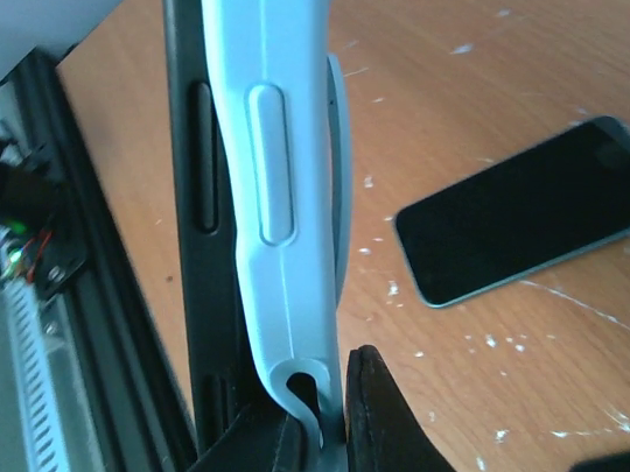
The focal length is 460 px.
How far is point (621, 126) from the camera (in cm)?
26.1
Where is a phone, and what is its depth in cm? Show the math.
Location: (585, 188)
Opposite edges: (512, 156), (554, 262)
Size in pixels = √((554 - 512)² + (262 - 156)²) = 114 px
Physical size ≈ 7.0 cm
Depth = focal length × physical size / size in pixels = 460 × 7.0 / 114 = 28.2 cm
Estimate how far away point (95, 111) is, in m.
0.522
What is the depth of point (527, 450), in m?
0.231
